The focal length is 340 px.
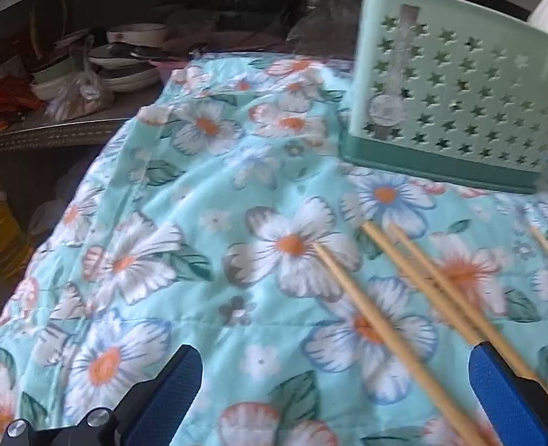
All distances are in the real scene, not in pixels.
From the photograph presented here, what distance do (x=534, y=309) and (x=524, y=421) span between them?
140 mm

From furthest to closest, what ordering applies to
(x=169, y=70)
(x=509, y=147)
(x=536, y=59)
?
1. (x=169, y=70)
2. (x=509, y=147)
3. (x=536, y=59)

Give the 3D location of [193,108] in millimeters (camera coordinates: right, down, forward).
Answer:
(-70, -96, 266)

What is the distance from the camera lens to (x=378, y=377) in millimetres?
135

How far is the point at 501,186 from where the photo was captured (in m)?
0.23

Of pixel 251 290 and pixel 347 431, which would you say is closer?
pixel 347 431

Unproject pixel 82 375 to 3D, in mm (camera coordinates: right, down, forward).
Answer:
(-96, 68, 130)

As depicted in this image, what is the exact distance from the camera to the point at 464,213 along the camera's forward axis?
206mm

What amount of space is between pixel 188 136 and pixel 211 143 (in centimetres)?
2.0

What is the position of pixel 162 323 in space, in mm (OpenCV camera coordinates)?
(-56, 47, 153)

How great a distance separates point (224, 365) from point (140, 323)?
0.161 ft

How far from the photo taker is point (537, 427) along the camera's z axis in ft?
0.16

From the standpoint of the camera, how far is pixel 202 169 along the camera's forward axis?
0.769 ft

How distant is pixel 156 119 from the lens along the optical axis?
245mm

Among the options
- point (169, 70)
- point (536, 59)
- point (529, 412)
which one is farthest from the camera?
point (169, 70)

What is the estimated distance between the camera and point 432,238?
19.2cm

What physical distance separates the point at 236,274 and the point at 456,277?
12.4 cm

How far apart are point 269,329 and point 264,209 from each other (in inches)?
3.13

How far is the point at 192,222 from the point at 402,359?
0.14 metres

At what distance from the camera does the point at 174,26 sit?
0.71m

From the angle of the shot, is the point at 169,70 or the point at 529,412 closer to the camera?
the point at 529,412

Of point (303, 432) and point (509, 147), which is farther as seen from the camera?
point (509, 147)

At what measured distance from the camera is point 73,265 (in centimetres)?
18.4
